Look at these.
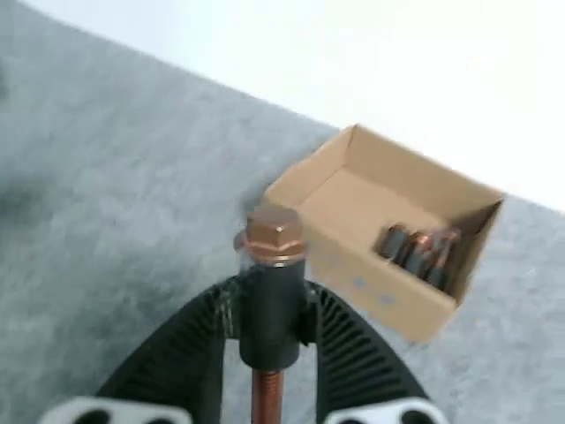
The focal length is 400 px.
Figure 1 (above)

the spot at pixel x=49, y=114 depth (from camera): 15.4in.
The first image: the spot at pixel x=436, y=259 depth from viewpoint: 13.0in.
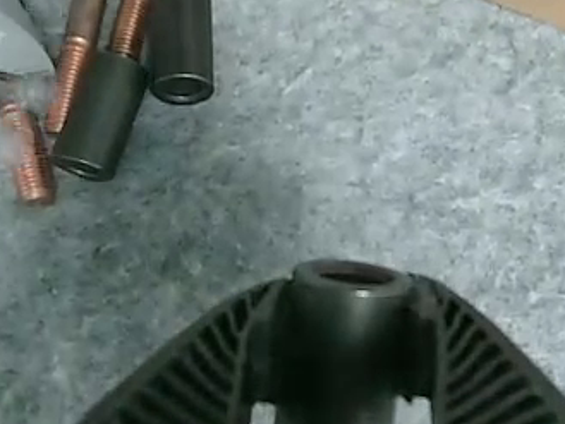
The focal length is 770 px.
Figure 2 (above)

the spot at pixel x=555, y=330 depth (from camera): 7.7in.
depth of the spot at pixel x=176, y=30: 8.9in.
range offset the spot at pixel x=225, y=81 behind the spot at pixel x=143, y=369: 5.1in.
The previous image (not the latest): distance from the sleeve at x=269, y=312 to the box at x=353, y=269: 6.6in.
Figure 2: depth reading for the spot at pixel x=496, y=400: 3.8in.
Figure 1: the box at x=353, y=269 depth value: 10.8in.
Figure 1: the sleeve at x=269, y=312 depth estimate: 4.5in.
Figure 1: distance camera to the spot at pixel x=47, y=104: 15.9in.
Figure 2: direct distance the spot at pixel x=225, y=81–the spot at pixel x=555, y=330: 4.6in.
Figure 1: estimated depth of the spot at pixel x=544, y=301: 12.9in.
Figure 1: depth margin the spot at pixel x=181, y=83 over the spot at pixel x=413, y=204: 3.9in.
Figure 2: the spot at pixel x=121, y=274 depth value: 8.6in.
